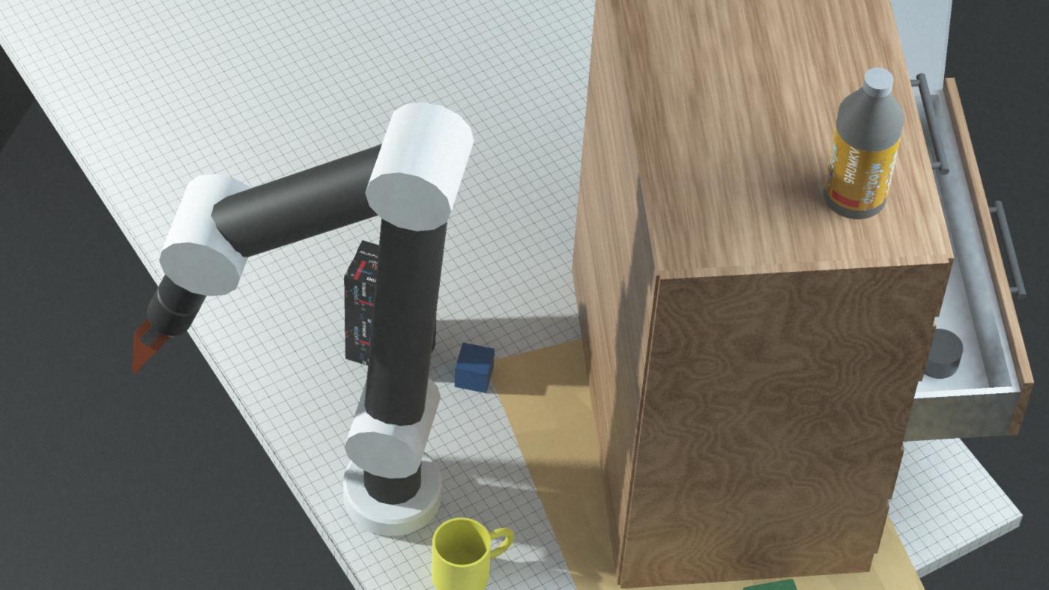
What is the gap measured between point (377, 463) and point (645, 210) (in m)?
0.557

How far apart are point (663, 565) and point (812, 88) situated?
64.6cm

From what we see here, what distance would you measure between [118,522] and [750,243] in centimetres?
184.4

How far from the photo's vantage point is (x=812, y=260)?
3.018m

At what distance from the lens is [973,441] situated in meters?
4.750

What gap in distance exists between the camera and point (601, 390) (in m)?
3.536

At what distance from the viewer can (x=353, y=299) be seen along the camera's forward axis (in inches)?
140.60

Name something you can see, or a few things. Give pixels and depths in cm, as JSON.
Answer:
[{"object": "cylinder", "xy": [944, 355], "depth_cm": 336.3}, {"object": "bottle", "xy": [864, 148], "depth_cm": 296.3}]

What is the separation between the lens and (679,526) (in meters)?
3.385

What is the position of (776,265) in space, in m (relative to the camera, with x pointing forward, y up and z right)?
(3.011, 0.031, 0.267)

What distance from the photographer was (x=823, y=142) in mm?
3120

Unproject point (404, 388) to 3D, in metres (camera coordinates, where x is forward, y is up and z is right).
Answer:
(3.307, -0.109, -0.139)

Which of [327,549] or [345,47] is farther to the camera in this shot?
[327,549]

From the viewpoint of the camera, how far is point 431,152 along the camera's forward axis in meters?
2.992

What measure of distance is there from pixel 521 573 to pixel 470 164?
2.162ft

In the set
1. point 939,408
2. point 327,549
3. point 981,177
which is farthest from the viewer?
point 981,177

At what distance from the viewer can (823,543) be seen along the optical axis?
3449mm

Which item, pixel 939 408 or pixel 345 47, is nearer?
pixel 939 408
